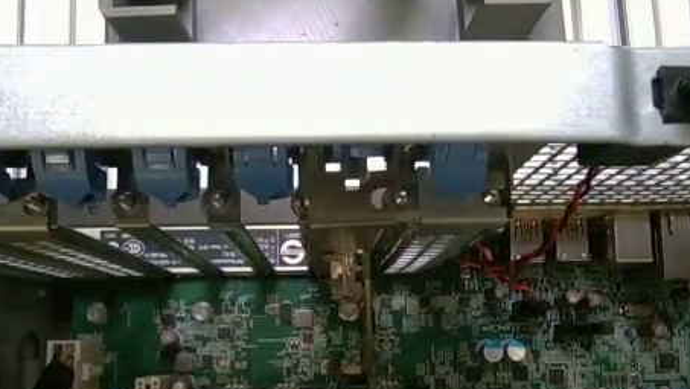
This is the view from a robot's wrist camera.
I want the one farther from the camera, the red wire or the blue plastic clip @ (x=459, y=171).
red wire
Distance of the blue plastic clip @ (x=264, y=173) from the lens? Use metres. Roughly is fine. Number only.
0.12
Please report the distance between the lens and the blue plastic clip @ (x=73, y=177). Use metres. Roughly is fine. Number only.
0.12
